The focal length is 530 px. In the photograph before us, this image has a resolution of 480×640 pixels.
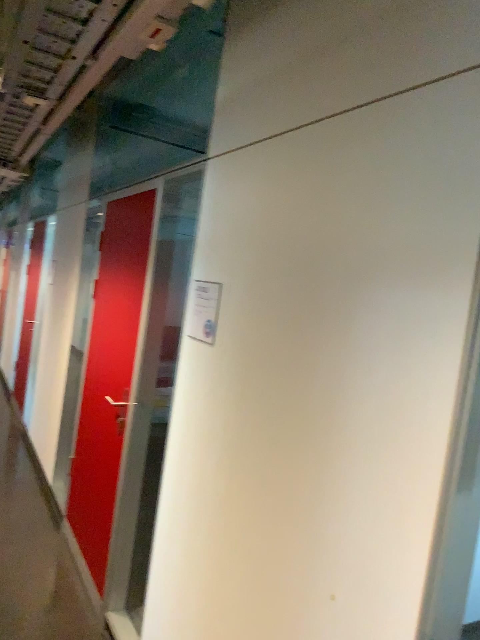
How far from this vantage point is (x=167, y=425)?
201 centimetres

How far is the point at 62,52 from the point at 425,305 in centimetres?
130

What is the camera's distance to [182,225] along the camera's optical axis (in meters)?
2.37

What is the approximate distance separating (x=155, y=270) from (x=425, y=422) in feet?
5.58

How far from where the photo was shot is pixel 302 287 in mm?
1348

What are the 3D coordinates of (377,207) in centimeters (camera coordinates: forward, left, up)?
(114, -30, 23)

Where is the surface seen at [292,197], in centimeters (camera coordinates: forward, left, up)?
(143, -14, 31)

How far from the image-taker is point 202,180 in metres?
1.95

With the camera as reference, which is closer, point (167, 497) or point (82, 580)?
point (167, 497)

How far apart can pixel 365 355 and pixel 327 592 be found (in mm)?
523

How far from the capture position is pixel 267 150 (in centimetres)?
157

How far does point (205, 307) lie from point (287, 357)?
0.53m

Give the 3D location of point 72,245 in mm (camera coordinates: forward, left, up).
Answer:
(4070, 1274, 520)

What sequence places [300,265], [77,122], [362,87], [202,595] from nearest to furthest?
[362,87] → [300,265] → [202,595] → [77,122]

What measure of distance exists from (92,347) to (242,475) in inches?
71.1

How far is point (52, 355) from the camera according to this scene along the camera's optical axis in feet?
13.6

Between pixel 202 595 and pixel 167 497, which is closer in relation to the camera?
pixel 202 595

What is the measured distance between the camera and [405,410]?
1033mm

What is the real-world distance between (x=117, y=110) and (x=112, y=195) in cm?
125

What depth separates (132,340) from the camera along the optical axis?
247 cm

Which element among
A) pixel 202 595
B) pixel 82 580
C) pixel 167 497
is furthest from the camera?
pixel 82 580

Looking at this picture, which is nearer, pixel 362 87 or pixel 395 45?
pixel 395 45

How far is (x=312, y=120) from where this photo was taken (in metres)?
1.37
